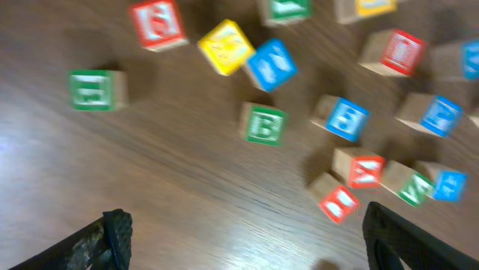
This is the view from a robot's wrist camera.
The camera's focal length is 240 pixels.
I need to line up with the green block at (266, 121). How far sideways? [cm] right 2.3 centimetres
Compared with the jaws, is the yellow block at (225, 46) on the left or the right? left
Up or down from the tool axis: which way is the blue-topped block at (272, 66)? up
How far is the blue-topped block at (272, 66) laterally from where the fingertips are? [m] right 0.026 metres
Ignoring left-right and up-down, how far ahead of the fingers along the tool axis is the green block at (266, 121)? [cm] 11.7 centimetres
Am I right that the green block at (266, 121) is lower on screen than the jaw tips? no
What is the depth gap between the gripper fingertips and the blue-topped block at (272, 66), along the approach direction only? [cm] 12.6 centimetres
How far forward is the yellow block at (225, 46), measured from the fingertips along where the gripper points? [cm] 12.5 centimetres
